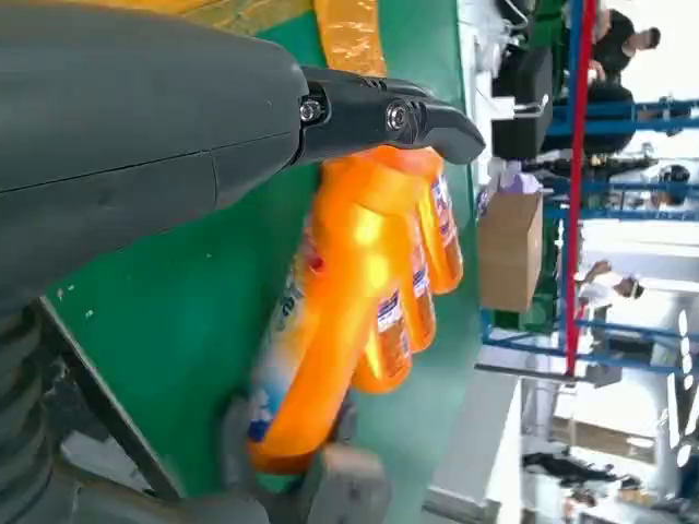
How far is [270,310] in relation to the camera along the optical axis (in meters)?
0.433

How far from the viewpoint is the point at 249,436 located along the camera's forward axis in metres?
0.373

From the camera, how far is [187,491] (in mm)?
355

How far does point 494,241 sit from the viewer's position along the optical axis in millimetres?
1023

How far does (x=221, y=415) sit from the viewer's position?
384 millimetres

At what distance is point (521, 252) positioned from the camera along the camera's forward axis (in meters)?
1.007
